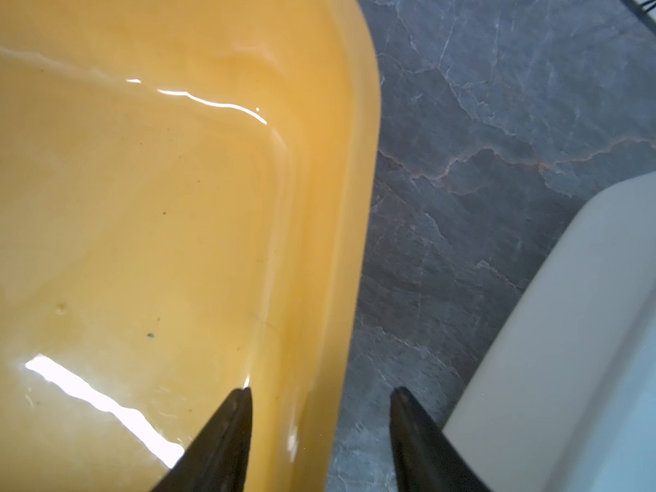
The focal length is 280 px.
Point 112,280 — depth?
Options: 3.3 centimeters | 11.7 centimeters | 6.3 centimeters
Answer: 11.7 centimeters
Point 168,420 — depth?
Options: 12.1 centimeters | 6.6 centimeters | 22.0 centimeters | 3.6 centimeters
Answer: 12.1 centimeters
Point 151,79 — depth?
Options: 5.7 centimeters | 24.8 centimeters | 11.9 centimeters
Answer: 11.9 centimeters
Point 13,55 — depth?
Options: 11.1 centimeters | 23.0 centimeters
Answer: 11.1 centimeters
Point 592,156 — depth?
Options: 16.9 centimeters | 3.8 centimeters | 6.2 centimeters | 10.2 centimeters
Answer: 16.9 centimeters
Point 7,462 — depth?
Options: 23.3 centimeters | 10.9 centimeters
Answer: 10.9 centimeters
